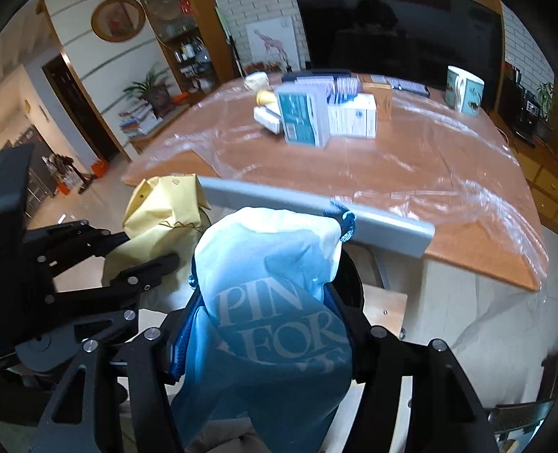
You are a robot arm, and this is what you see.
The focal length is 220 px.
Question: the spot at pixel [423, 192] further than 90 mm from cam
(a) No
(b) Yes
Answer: (b) Yes

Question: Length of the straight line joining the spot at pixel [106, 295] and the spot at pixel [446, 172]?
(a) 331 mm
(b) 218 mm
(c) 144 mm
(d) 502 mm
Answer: (a) 331 mm

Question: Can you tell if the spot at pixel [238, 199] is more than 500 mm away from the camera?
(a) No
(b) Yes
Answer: (a) No

